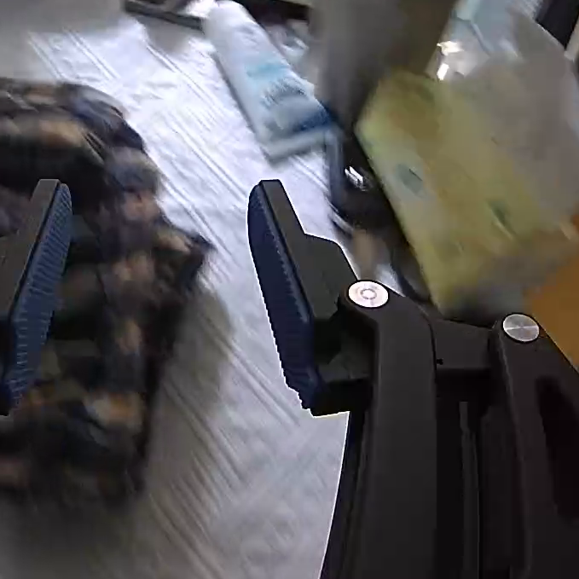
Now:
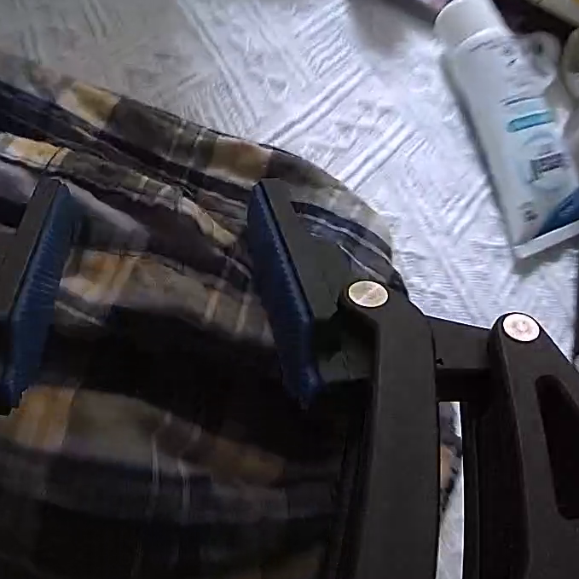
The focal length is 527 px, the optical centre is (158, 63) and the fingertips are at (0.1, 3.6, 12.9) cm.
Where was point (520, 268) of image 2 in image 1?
[270, 160]
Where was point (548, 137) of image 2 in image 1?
[284, 78]
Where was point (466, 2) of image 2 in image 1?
[221, 8]
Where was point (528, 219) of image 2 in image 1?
[271, 128]
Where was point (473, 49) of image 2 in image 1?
[225, 35]
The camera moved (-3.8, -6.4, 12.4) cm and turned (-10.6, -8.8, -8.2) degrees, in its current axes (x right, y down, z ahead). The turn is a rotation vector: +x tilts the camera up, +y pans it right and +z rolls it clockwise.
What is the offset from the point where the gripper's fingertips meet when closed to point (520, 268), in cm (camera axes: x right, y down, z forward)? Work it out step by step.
Match in image 1: (270, 160)
Lens distortion: too large to triangulate
Estimated depth ~ 15.7 cm
Right of the camera ~ 14.0 cm
Down from the camera ~ 7.9 cm
From the fingertips = (right, down, depth) - fingertips = (14.0, 7.9, 15.7) - (0.1, 3.6, 12.9) = (13.9, 4.3, 2.8) cm
Would closing now pinch that exact spot? no
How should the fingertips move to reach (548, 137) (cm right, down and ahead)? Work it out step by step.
Match in image 1: (284, 78)
Lens distortion: too large to triangulate
Estimated depth ~ 17.6 cm
Right of the camera ~ 16.5 cm
Down from the camera ~ 3.1 cm
From the fingertips = (right, down, depth) - fingertips = (16.5, 3.1, 17.6) - (0.1, 3.6, 12.9) = (16.4, -0.5, 4.7) cm
Would closing now pinch that exact spot? no
